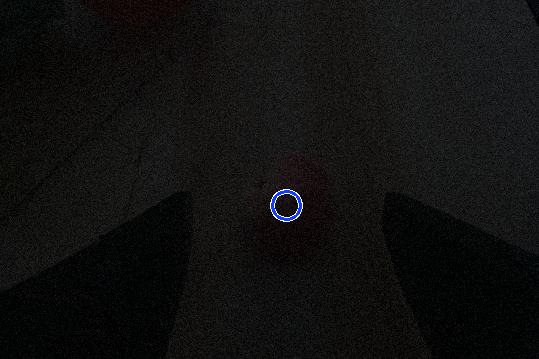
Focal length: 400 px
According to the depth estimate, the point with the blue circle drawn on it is 110 mm from the camera.
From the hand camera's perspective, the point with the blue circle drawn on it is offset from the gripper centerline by 1 mm up.
